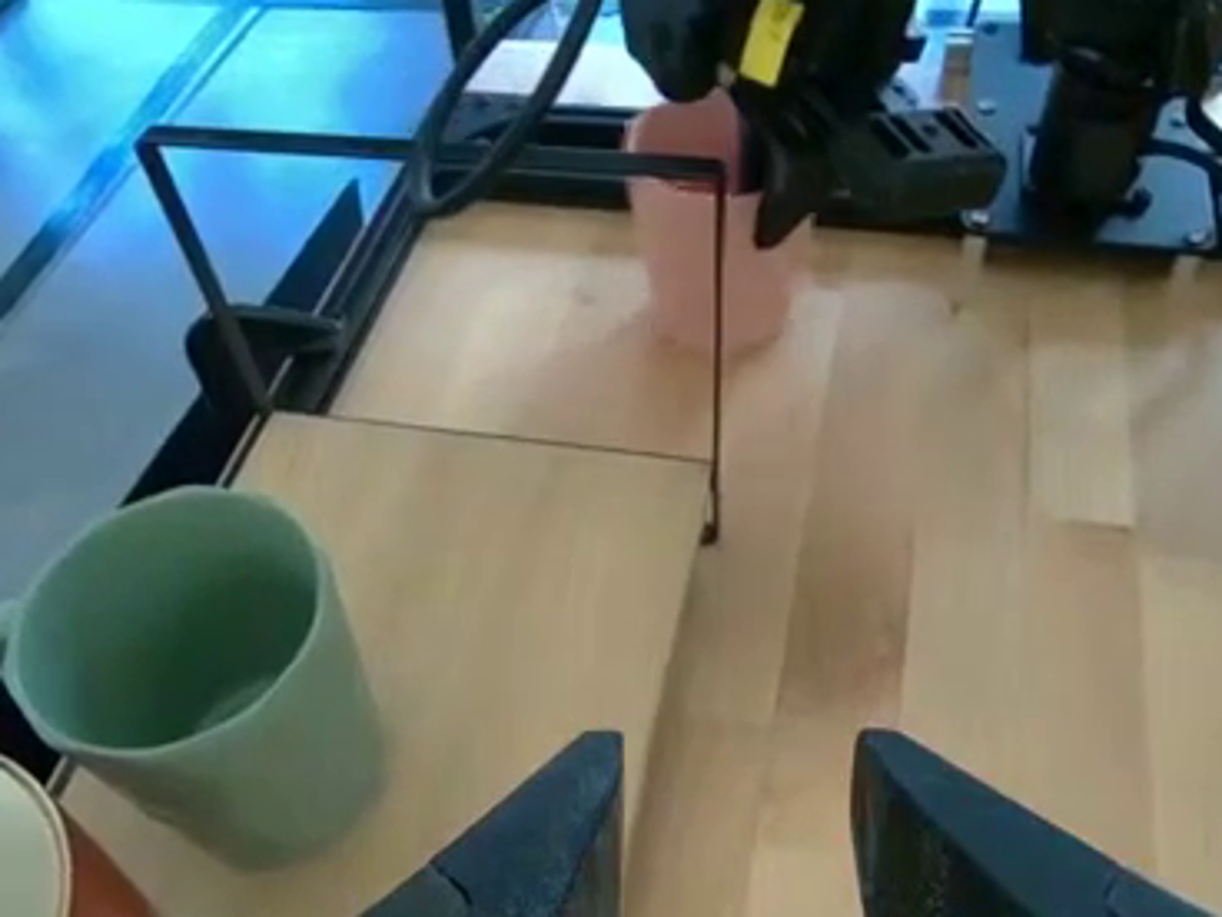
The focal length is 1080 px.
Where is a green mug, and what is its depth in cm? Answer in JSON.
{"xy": [171, 649], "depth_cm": 33.8}
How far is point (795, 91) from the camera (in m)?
0.38
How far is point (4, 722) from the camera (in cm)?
43.1
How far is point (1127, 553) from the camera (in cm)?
45.4
